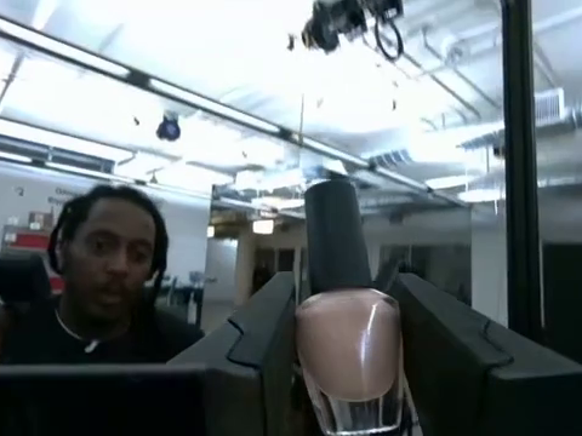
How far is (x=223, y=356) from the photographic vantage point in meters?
0.062

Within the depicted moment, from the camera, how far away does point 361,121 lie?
12.087ft

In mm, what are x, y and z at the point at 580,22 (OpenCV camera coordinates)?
(1909, -1293, 2502)

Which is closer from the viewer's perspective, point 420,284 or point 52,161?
point 420,284

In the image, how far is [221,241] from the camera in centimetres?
473.5

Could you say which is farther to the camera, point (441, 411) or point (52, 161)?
point (52, 161)

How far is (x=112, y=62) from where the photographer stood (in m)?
2.287

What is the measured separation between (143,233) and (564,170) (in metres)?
4.468

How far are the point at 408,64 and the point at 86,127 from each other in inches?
122.96

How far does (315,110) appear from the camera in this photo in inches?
139.36

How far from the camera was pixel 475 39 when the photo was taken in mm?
2786

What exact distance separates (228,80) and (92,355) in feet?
9.470

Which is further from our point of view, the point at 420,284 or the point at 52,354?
the point at 52,354

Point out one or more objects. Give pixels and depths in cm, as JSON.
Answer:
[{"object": "pale-pink nail polish bottle", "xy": [346, 345], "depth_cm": 8.6}]

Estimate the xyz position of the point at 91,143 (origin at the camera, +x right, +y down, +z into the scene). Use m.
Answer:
(-2.157, -0.807, 4.294)

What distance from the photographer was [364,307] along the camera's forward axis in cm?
8.8

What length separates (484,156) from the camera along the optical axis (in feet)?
13.020

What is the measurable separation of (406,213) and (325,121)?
1.666 metres
